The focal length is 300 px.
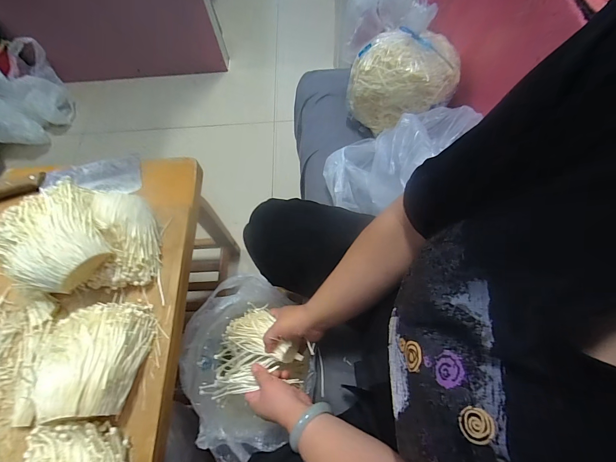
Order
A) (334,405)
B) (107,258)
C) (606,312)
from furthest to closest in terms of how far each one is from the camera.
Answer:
(334,405)
(107,258)
(606,312)

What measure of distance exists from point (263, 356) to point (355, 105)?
564 mm

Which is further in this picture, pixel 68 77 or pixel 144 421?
pixel 68 77

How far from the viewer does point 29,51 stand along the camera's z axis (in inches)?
51.19

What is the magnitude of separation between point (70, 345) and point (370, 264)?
393 mm

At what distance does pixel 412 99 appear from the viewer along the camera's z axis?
607mm

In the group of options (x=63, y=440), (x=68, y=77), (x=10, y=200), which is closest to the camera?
(x=63, y=440)

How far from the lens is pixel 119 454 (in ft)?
1.21

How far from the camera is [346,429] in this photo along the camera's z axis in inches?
14.72

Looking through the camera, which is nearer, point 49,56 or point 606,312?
point 606,312

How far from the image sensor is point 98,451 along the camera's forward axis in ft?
1.17

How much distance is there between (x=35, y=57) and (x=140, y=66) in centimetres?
41.1

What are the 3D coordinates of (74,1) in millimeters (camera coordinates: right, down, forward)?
(-934, -917, 1211)

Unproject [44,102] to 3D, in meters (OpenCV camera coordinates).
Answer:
(-1.111, -0.541, 1.278)

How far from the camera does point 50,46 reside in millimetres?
1322

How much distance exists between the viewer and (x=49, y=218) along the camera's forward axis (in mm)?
404

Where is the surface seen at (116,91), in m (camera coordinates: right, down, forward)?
(-0.916, -0.665, 1.448)

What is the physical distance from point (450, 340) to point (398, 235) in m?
0.14

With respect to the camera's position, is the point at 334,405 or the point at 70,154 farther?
the point at 70,154

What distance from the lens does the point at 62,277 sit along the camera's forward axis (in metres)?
0.39

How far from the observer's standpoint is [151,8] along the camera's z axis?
1.25 metres

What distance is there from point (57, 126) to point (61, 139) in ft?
0.18

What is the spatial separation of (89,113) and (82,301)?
1.31 metres
